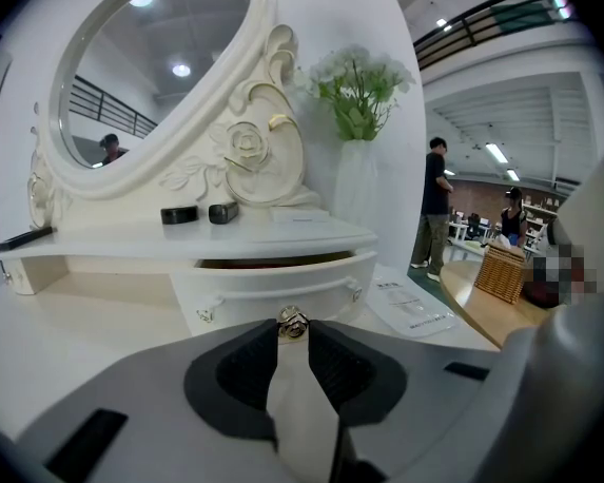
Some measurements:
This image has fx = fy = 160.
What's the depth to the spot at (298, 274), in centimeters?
Around 11.3 centimeters.
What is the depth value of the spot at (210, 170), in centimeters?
Around 19.3 centimeters.
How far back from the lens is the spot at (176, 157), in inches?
It's 6.8 inches away.
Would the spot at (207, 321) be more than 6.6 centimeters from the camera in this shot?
Yes
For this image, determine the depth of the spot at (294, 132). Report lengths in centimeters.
Approximately 20.4 centimeters.
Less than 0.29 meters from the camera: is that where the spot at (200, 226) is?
Yes
